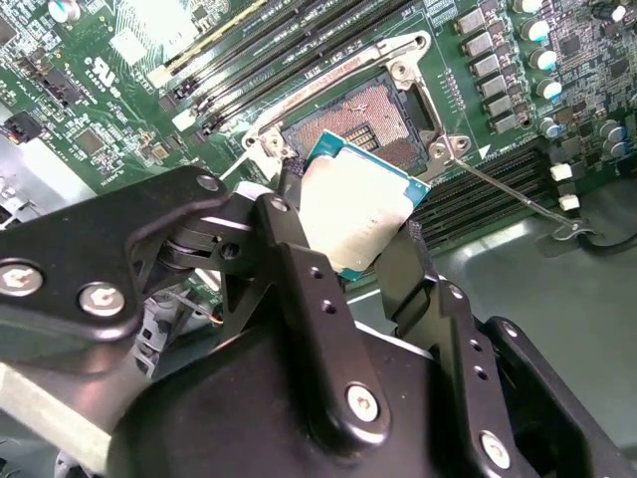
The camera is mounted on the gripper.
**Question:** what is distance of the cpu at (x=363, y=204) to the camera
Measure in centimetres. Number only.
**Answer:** 14.9

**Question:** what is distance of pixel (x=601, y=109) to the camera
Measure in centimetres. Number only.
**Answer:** 19.2

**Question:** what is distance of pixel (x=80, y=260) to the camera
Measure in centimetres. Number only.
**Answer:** 6.7

